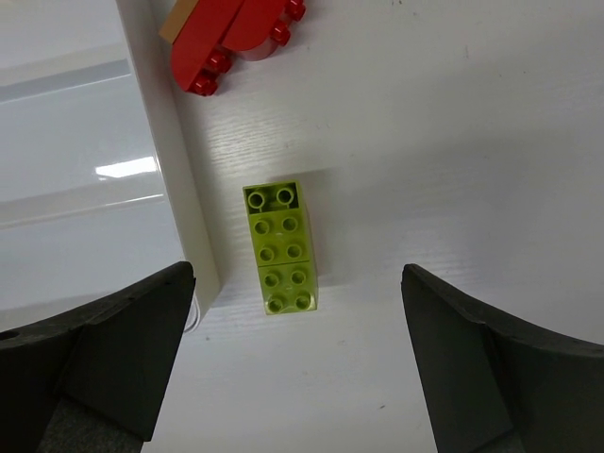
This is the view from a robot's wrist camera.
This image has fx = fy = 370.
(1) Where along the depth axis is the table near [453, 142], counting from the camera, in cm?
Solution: The table near [453, 142] sits about 22.7 cm away.
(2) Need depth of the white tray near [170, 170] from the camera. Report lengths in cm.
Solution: I'd say 21.1 cm.
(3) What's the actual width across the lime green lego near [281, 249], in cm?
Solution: About 3.3 cm, judging by the image.
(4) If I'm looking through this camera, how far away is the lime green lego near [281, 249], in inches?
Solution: I'd say 8.3 in.
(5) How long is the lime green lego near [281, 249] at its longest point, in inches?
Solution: Around 3.0 in long.
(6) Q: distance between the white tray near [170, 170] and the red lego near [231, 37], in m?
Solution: 0.080 m
